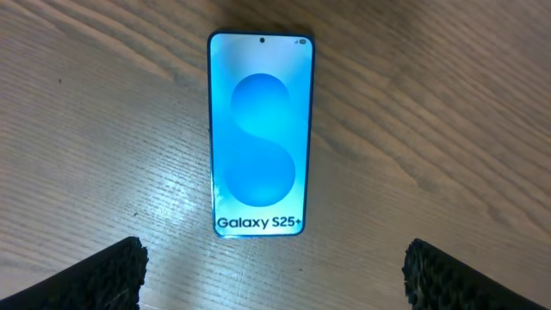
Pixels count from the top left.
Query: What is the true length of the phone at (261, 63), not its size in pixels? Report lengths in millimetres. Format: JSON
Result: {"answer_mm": 155}
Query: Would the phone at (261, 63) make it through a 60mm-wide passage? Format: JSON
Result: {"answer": false}
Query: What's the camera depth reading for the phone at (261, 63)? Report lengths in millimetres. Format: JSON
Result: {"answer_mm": 197}
